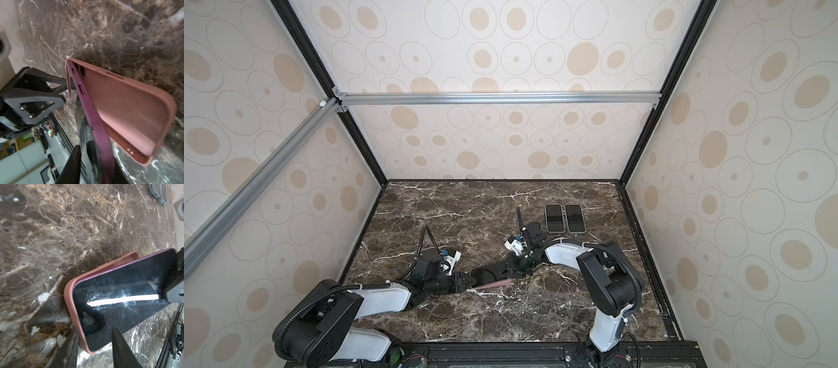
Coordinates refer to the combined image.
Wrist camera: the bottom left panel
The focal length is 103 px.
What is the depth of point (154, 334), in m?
0.25
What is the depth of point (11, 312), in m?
0.07
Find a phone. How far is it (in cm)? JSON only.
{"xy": [116, 298], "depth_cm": 10.9}
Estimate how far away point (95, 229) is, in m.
0.13
